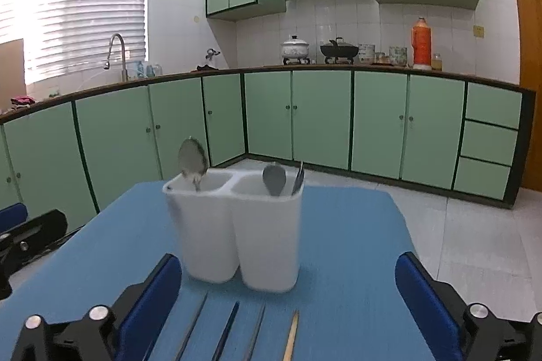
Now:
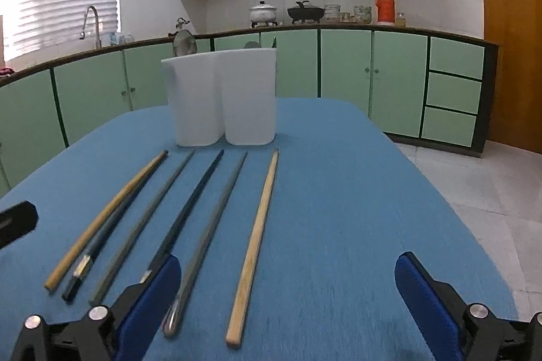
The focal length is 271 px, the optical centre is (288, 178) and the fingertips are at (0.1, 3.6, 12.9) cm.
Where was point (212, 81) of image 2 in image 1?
[223, 218]
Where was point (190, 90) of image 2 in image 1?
[199, 225]
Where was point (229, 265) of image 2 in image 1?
out of view
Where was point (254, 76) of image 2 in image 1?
[270, 221]
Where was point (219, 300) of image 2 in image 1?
out of view
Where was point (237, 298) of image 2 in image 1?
out of view
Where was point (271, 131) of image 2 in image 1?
[292, 275]
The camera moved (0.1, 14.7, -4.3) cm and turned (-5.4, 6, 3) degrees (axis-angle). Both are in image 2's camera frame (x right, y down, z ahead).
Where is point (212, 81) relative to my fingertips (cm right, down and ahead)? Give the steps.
In image 1: (223, 218)
Lens distortion: too large to triangulate
Depth by eye: about 31.4 cm
Right of the camera: about -9.5 cm
Down from the camera: about -12.1 cm
From the fingertips = (right, down, depth) - fingertips = (-9.5, -12.1, 31.4) - (0.1, 3.6, 12.9) = (-9.6, -15.7, 18.5) cm
Would closing now pinch that exact spot? no
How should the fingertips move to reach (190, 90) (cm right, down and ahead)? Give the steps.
In image 1: (199, 225)
Lens distortion: too large to triangulate
Depth by eye: about 31.3 cm
Right of the camera: about -12.3 cm
Down from the camera: about -11.1 cm
From the fingertips = (right, down, depth) - fingertips = (-12.3, -11.1, 31.3) - (0.1, 3.6, 12.9) = (-12.4, -14.7, 18.4) cm
Would closing now pinch that exact spot? no
